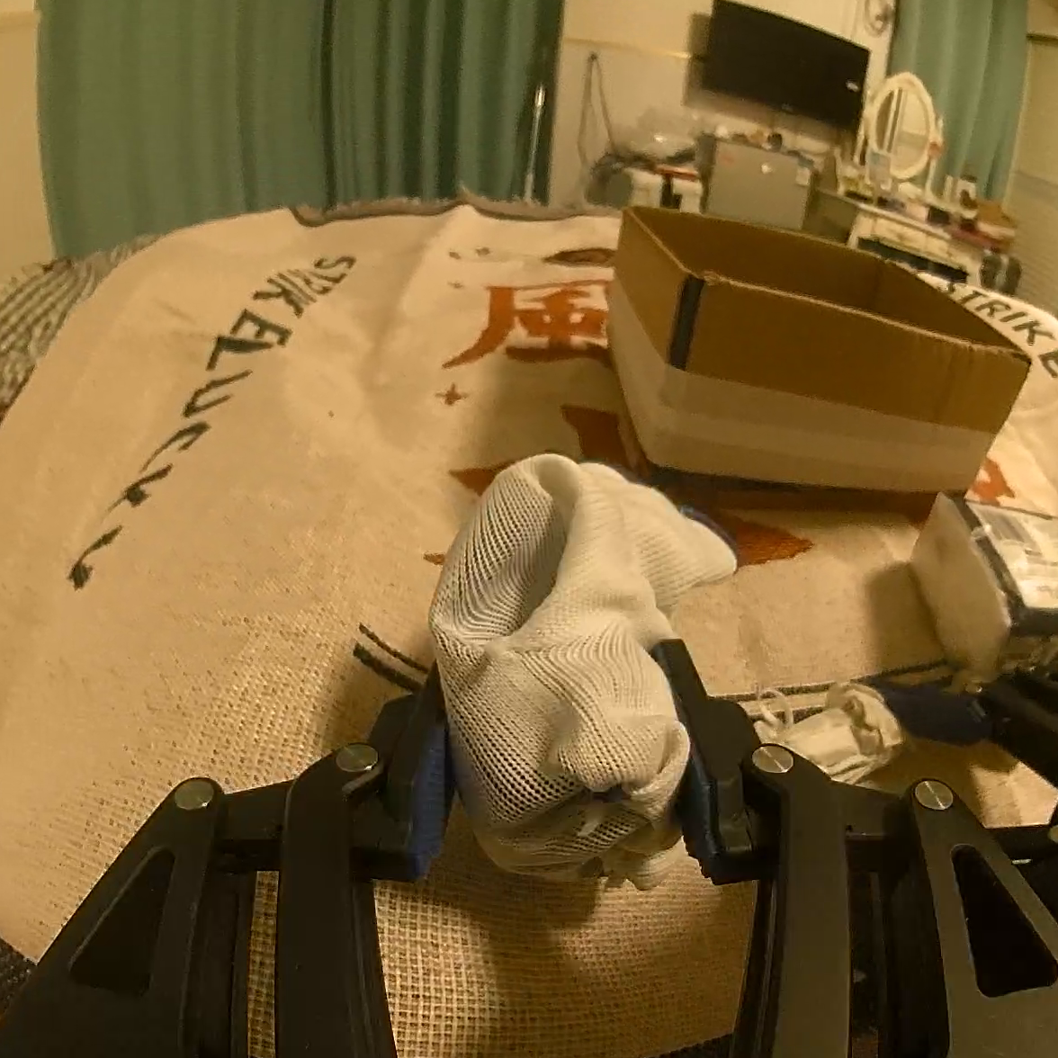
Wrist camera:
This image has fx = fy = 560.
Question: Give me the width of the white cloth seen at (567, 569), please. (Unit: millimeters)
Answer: roughly 42 millimeters

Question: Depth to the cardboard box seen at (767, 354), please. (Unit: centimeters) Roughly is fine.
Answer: roughly 20 centimeters

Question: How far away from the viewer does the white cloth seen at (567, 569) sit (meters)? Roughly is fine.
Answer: roughly 0.10 meters

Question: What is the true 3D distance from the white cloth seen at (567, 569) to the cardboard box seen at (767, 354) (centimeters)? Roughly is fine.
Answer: roughly 15 centimeters

